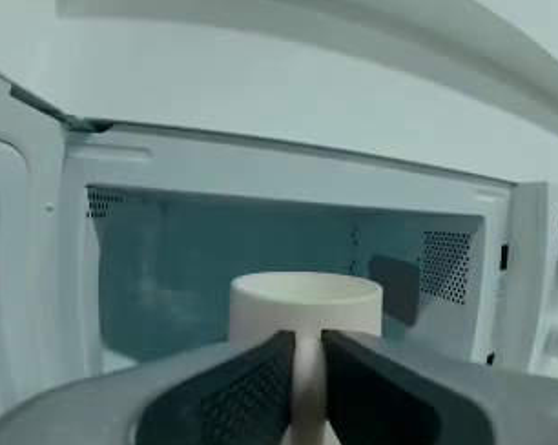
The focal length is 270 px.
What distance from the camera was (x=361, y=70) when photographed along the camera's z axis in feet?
1.734

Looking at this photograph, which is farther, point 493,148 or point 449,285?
point 493,148

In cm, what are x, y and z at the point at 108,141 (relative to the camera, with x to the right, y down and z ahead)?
(-8.9, -4.0, 12.9)

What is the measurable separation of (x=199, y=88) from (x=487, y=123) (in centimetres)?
76.0

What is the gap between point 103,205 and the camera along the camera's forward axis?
15.5 cm

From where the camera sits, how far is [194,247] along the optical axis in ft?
1.340

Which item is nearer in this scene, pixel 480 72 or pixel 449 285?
pixel 449 285

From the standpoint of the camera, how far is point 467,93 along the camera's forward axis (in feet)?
1.960

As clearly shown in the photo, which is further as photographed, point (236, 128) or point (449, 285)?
point (236, 128)

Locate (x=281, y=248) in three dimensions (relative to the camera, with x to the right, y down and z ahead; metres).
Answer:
(0.004, 0.043, 0.442)

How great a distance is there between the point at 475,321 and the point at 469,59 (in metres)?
0.784

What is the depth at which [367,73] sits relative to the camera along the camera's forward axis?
532 mm

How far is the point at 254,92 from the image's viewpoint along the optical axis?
1.596ft

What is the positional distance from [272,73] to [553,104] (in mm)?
1119

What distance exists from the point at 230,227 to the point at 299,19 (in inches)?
18.08

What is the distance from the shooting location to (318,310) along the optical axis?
12.1cm

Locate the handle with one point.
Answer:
(309, 402)

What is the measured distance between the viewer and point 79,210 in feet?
0.424
